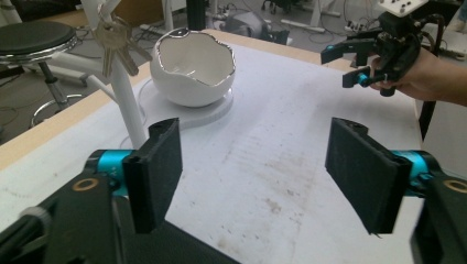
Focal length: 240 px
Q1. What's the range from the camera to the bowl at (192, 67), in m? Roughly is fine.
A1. About 0.43 meters.

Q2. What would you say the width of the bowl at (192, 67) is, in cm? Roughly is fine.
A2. About 12 centimeters.

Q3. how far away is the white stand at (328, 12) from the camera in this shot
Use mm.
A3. About 3169 millimeters.

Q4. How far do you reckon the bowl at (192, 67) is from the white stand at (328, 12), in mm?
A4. About 3396 millimeters.

